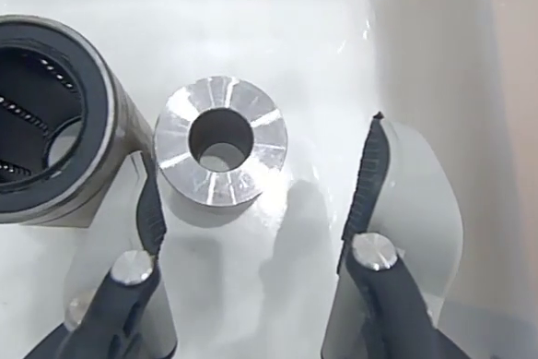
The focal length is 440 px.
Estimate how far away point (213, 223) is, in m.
0.17
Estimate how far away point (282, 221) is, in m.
0.17
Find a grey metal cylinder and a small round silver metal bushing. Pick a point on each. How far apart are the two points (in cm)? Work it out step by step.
Grey metal cylinder: pixel (19, 126), depth ~ 13.8 cm
Small round silver metal bushing: pixel (220, 140), depth ~ 14.6 cm
Offset across the image ~ 6.3 cm
Depth offset = 14.6 - 13.8 = 0.8 cm
Total distance = sqrt(offset across the image**2 + depth offset**2) = sqrt(6.3**2 + 0.8**2) = 6.4 cm
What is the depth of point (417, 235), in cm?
9.8
